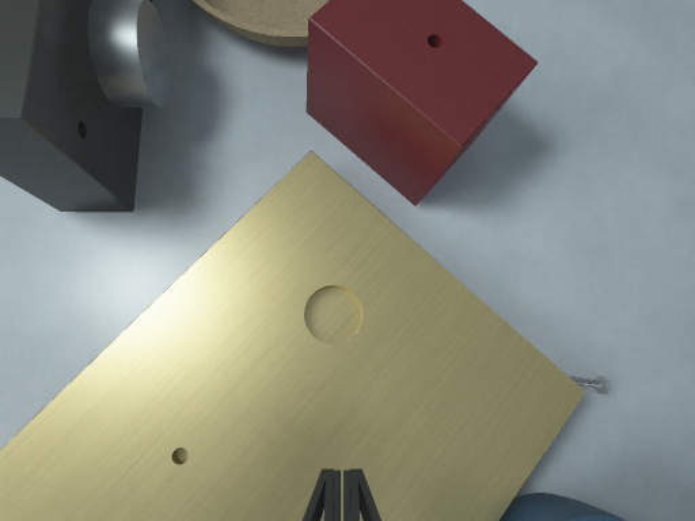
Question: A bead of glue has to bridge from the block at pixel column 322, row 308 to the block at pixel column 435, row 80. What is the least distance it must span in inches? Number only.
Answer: 1.0

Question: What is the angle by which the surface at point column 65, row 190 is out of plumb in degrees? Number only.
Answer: 0

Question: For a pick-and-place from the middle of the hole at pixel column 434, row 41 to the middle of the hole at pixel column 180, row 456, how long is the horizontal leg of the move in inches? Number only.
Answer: 8.1

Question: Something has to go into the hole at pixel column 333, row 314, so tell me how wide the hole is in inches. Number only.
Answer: 1.1

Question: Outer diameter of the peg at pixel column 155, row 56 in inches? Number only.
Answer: 1.8

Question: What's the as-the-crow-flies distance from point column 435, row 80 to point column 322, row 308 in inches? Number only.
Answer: 4.6

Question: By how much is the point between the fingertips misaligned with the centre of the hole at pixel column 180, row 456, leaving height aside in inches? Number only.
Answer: 2.5

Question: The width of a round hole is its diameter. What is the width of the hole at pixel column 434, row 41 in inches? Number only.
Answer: 0.3

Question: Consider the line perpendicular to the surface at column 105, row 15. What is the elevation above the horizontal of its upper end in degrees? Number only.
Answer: 87

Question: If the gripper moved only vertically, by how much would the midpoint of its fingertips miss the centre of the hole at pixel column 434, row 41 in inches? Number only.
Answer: 6.8

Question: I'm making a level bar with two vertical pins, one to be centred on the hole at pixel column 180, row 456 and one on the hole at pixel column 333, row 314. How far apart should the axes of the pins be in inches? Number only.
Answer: 3.5

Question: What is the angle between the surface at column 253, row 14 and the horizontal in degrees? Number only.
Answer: 0

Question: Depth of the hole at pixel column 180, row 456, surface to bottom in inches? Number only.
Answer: 0.3

